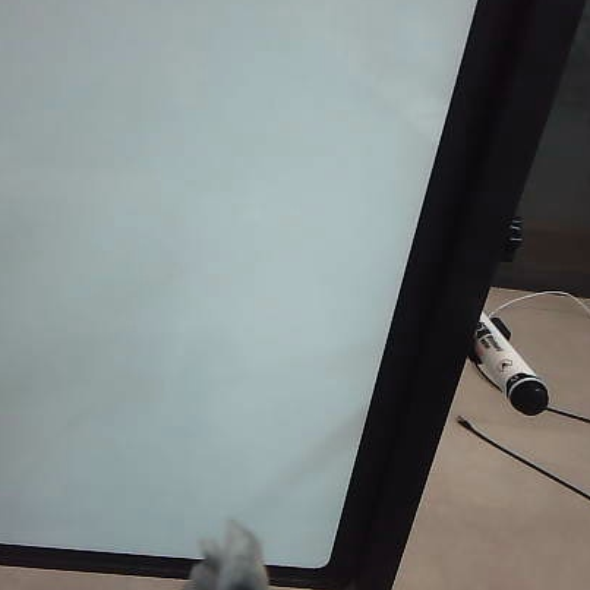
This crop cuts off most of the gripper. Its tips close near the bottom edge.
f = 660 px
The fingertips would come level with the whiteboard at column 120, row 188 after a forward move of 0.203 m.
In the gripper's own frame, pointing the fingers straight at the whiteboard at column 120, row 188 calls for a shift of 0.066 m left and 0.023 m down.
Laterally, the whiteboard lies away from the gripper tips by 0.066 m left.
